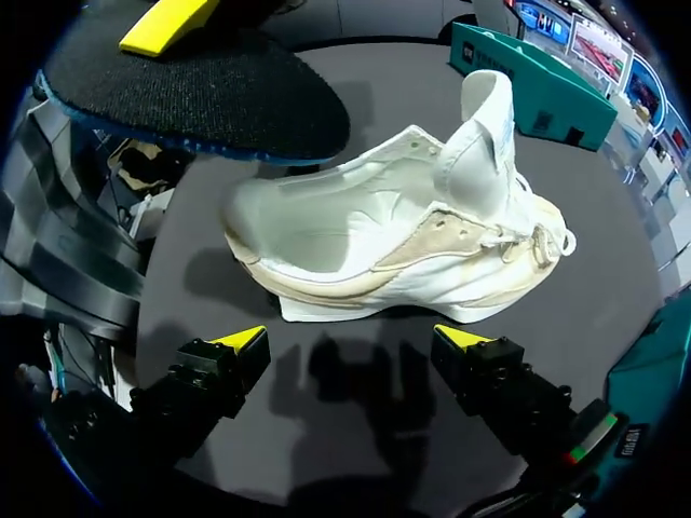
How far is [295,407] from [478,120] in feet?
0.736

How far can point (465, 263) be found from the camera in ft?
0.399

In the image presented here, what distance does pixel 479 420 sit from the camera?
0.132 metres

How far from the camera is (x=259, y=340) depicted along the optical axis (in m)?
0.097

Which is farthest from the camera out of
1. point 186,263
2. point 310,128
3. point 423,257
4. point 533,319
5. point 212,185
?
point 212,185

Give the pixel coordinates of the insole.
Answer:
(194, 92)

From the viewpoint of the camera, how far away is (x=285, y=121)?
0.070 metres

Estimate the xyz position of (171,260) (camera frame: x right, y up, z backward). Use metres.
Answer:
(-0.242, -0.017, -0.239)

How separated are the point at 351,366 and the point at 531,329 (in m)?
0.175

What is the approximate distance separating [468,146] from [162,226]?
0.396 m

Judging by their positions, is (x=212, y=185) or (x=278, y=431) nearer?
(x=278, y=431)

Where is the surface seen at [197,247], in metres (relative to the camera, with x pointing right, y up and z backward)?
(-0.193, 0.001, -0.243)

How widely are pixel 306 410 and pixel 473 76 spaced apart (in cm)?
25.2

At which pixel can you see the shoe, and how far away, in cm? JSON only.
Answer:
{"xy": [410, 237], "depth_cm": 10.0}

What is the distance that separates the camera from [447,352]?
0.295ft

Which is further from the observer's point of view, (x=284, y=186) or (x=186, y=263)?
(x=186, y=263)

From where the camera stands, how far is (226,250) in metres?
0.235

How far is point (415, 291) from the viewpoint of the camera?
0.416 ft

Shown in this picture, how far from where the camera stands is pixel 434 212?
92 millimetres
